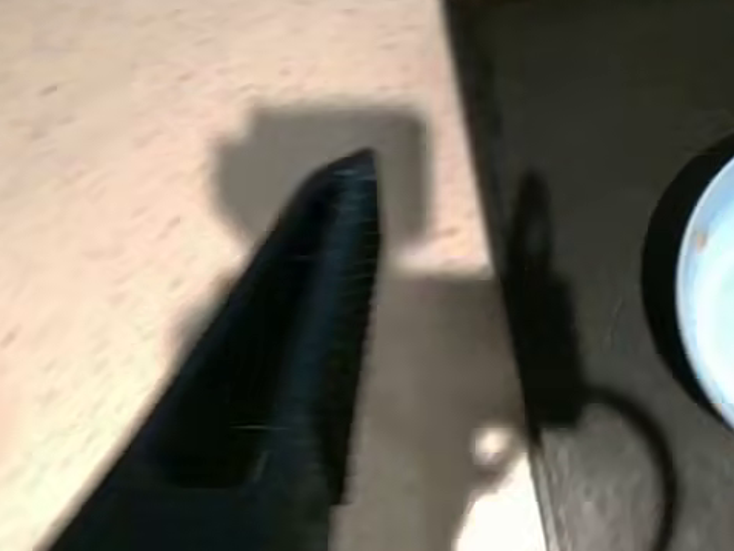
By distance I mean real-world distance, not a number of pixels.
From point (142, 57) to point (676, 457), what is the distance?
24.6 cm

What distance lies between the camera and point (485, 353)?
1.197ft

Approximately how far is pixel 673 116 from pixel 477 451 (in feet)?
0.47

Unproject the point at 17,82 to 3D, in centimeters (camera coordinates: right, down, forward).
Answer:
(-12.6, -7.1, 38.7)

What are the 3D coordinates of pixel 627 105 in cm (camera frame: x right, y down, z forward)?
(9.9, -6.4, 36.6)

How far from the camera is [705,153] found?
1.188 ft

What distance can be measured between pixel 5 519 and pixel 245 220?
13.0cm

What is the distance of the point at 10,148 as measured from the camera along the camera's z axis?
384 millimetres

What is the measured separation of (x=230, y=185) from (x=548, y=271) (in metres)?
0.12

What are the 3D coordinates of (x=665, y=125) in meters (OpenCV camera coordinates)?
(0.113, -0.057, 0.364)

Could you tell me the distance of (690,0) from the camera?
0.37 metres

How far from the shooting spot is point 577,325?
1.173 feet

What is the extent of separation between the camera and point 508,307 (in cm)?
35.4

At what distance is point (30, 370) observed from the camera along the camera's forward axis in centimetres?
37.3

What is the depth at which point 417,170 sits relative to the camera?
375 millimetres

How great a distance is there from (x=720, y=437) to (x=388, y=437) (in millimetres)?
120

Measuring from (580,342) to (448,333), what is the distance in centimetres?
4.8

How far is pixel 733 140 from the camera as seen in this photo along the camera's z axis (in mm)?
362
